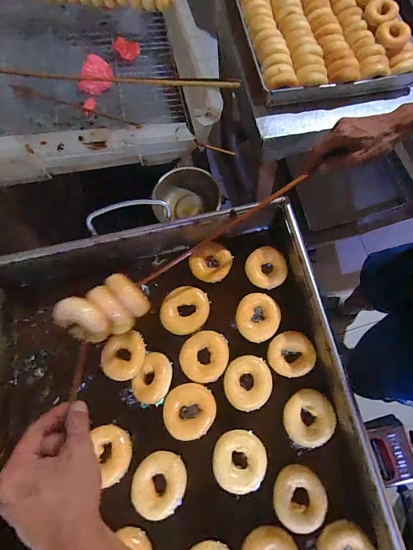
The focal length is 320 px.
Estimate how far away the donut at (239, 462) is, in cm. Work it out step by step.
Opposite edges: (239, 429), (239, 495)
True size ≈ 9.4 cm
Size in pixels = 495 − 429 = 66 px
Distance = focal length × true size ÷ size in pixels = 320 × 9.4 ÷ 66 = 45.6 cm
